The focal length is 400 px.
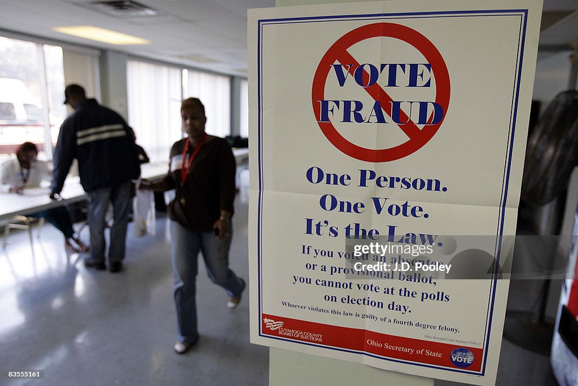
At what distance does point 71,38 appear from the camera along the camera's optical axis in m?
4.76

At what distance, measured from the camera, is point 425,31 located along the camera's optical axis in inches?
28.4

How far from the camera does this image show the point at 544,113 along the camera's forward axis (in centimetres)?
279

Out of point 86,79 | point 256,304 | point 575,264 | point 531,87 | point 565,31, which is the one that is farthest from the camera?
point 86,79

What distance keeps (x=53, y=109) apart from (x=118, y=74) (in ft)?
3.53

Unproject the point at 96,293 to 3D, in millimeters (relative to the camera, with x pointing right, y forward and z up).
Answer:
(-1541, 3195, -801)

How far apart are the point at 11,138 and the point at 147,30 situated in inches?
86.7

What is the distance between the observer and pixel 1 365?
7.39 ft

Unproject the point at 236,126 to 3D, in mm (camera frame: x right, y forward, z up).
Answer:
(-1330, 10180, 1690)

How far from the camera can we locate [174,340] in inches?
101

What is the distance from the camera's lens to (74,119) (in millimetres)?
3359

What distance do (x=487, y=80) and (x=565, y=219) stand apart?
4.69m

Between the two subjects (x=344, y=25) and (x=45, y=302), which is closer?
(x=344, y=25)

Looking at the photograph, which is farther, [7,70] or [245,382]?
[7,70]

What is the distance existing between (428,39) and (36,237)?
4.90 metres

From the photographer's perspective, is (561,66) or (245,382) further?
(561,66)

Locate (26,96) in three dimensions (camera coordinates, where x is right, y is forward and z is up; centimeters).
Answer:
(-324, 492, 119)

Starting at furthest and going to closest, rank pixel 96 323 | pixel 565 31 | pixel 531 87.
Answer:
pixel 565 31 > pixel 96 323 > pixel 531 87

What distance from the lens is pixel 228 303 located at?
3.03m

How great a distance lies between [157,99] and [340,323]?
270 inches

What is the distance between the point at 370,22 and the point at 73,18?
3.78 m

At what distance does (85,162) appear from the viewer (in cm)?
343

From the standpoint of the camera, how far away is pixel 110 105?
232 inches
